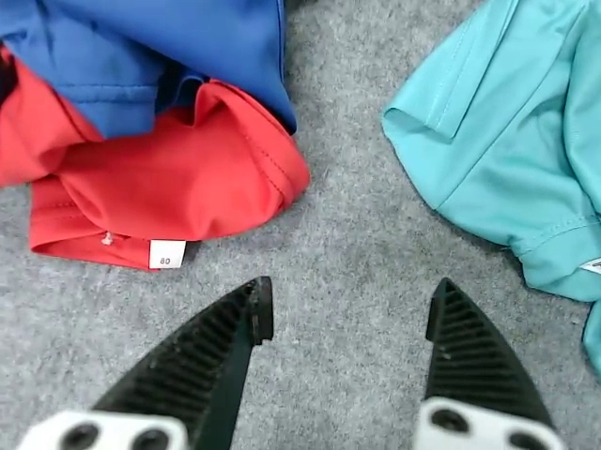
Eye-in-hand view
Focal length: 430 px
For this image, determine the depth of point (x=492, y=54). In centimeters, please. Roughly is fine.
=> 21
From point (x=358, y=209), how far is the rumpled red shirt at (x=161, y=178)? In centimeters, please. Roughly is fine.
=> 10
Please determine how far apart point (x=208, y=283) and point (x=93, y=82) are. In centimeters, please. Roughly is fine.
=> 11
